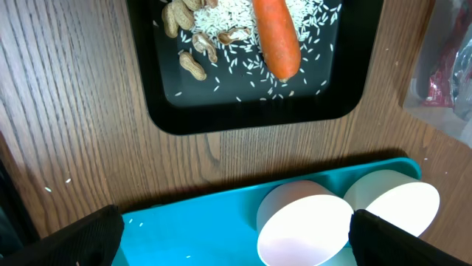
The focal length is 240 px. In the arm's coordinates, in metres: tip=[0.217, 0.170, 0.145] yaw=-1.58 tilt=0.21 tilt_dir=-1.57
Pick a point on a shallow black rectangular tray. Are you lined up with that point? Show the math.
Shallow black rectangular tray: at (205, 111)
Going straight down, the gripper lands at: (202, 100)
Offset right in the image ≈ 0.001 m
Offset up in the image ≈ -0.009 m
Image right, in the arm's axes = (cos(yaw), sin(yaw)) = (cos(-1.58), sin(-1.58)) = (-0.009, -1.000)
Image up, in the arm's axes = (-sin(yaw), cos(yaw)) = (1.000, -0.009)
Move = offset right × image right + offset up × image up = 0.001 × (-0.009, -1.000) + (-0.009) × (1.000, -0.009) = (-0.009, -0.001) m
Target = tip + move = (0.217, 0.170) + (-0.009, -0.001) = (0.208, 0.169) m
Distance to move = √((-0.009)² + (-0.001)²) = 0.009 m
Lined up (within 0.02 m)? 0.009 < 0.02, so yes
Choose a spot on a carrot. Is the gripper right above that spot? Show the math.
Carrot: at (277, 33)
Going straight down, the gripper lands at: (202, 100)
Offset right in the image ≈ 0.058 m
Offset up in the image ≈ 0.061 m
Image right, in the arm's axes = (cos(yaw), sin(yaw)) = (cos(-1.58), sin(-1.58)) = (-0.009, -1.000)
Image up, in the arm's axes = (-sin(yaw), cos(yaw)) = (1.000, -0.009)
Move = offset right × image right + offset up × image up = 0.058 × (-0.009, -1.000) + 0.061 × (1.000, -0.009) = (0.060, -0.059) m
Target = tip + move = (0.217, 0.170) + (0.060, -0.059) = (0.277, 0.111) m
Distance to move = √(0.060² + (-0.059)²) = 0.084 m
Lined up (within 0.02 m)? 0.084 ≥ 0.02, so no
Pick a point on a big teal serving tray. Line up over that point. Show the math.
Big teal serving tray: at (195, 231)
Going straight down, the gripper lands at: (202, 100)
Offset right in the image ≈ -0.018 m
Offset up in the image ≈ -0.170 m
Image right, in the arm's axes = (cos(yaw), sin(yaw)) = (cos(-1.58), sin(-1.58)) = (-0.009, -1.000)
Image up, in the arm's axes = (-sin(yaw), cos(yaw)) = (1.000, -0.009)
Move = offset right × image right + offset up × image up = -0.018 × (-0.009, -1.000) + (-0.170) × (1.000, -0.009) = (-0.170, 0.020) m
Target = tip + move = (0.217, 0.170) + (-0.170, 0.020) = (0.047, 0.190) m
Distance to move = √((-0.170)² + 0.020²) = 0.171 m
Lined up before the move (within 0.02 m)? 0.171 ≥ 0.02, so no
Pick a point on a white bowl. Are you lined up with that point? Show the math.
White bowl: at (400, 199)
Going straight down, the gripper lands at: (202, 100)
Offset right in the image ≈ 0.222 m
Offset up in the image ≈ -0.119 m
Image right, in the arm's axes = (cos(yaw), sin(yaw)) = (cos(-1.58), sin(-1.58)) = (-0.009, -1.000)
Image up, in the arm's axes = (-sin(yaw), cos(yaw)) = (1.000, -0.009)
Move = offset right × image right + offset up × image up = 0.222 × (-0.009, -1.000) + (-0.119) × (1.000, -0.009) = (-0.121, -0.221) m
Target = tip + move = (0.217, 0.170) + (-0.121, -0.221) = (0.096, -0.051) m
Distance to move = √((-0.121)² + (-0.221)²) = 0.252 m
Lined up (within 0.02 m)? 0.252 ≥ 0.02, so no
